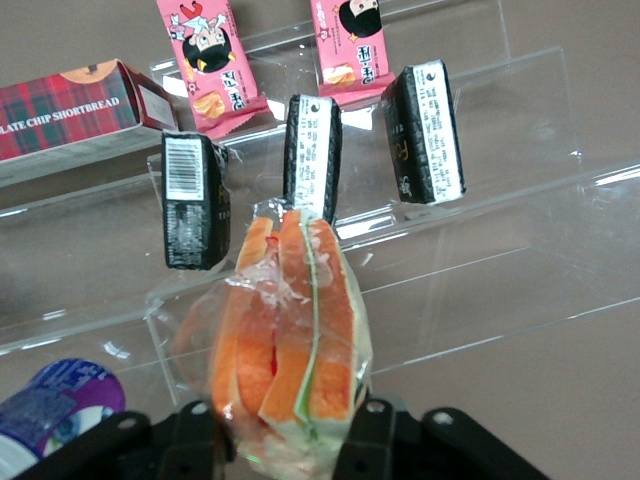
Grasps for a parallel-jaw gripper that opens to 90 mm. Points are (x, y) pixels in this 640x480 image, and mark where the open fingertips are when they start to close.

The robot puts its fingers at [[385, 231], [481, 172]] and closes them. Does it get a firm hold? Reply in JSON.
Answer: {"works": true}

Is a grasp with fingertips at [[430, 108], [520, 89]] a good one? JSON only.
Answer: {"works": false, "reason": "finger_hits_object"}

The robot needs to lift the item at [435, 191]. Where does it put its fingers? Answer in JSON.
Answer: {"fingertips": [[357, 171], [478, 130]]}

